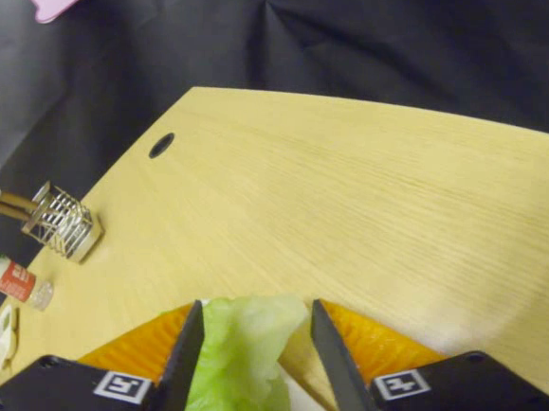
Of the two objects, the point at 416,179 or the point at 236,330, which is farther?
the point at 416,179

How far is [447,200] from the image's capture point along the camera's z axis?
0.171 meters

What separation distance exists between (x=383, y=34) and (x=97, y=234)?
691mm

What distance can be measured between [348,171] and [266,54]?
0.727 m

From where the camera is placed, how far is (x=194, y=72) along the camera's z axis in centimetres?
70.7

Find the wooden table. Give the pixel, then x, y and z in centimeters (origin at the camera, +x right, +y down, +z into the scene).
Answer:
(410, 201), at (8.9, -0.1, 18.7)

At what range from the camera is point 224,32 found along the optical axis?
27.07 inches

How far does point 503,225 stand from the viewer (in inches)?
5.47

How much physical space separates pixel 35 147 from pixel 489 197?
82.5 cm

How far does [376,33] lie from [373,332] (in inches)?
26.18

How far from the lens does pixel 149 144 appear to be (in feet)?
1.730

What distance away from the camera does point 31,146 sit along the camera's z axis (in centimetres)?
54.6

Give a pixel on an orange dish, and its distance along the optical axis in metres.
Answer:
(383, 341), 0.106 metres

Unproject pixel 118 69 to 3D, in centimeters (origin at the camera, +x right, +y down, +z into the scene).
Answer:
(-38.3, -36.7, 60.0)

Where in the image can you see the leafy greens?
[238,372]

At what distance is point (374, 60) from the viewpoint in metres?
0.619

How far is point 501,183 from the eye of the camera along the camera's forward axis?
0.153 metres

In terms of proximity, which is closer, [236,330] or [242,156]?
[236,330]

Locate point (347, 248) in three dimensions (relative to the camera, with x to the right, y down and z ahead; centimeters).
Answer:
(4.7, 3.3, 19.2)

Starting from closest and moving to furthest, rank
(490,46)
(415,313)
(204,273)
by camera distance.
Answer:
(415,313), (204,273), (490,46)
